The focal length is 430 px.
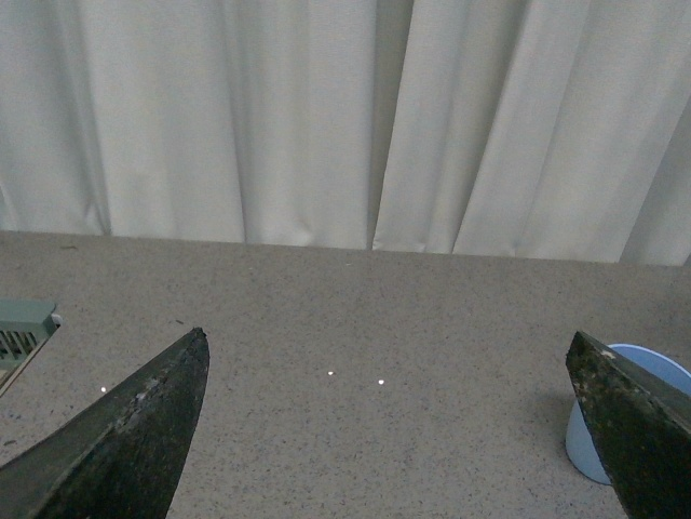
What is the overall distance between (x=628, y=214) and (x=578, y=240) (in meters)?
0.076

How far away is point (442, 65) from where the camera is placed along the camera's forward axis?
0.510 m

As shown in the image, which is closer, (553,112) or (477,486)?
(477,486)

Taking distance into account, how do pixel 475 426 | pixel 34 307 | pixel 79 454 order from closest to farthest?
pixel 79 454 < pixel 475 426 < pixel 34 307

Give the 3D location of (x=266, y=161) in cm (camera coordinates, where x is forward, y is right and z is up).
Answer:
(60.4, -11.0, 14.7)

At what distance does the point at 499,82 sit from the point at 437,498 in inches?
18.50

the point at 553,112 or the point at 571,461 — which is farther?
the point at 553,112

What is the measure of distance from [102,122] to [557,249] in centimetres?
68.4

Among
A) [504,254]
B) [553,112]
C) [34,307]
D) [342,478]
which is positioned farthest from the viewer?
[504,254]

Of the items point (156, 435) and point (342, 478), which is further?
point (342, 478)

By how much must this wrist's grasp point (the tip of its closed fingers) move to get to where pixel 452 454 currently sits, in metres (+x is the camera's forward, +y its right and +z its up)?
(0.283, 0.087, -0.150)

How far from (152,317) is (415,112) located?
40.6 centimetres

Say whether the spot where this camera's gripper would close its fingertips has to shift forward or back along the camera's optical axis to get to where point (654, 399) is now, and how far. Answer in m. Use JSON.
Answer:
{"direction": "back", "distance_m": 0.028}

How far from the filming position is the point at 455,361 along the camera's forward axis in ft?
1.576

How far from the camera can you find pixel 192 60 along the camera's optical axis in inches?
20.47

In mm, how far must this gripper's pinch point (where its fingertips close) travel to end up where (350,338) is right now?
404

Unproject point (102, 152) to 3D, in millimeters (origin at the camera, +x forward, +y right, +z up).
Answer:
(592, -336, 157)

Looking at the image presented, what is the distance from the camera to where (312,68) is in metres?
0.522

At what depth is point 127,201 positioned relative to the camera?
0.634 m

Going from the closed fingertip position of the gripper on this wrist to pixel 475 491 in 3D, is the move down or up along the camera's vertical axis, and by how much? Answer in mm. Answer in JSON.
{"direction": "down", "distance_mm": 170}

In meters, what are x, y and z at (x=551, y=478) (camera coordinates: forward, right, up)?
(0.371, 0.180, -0.184)

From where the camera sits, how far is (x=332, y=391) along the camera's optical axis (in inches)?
17.09

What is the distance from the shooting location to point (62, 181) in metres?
0.614

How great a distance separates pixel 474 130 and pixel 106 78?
0.476m

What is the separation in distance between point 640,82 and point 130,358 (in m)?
0.685

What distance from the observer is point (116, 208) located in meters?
0.641

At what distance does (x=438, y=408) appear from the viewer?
1.400ft
